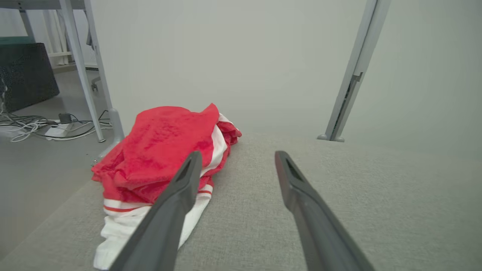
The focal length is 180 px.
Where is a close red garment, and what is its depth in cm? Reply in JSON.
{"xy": [173, 131], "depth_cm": 24.5}
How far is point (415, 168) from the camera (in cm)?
35.6
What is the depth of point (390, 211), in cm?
24.4
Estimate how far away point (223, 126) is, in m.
0.322
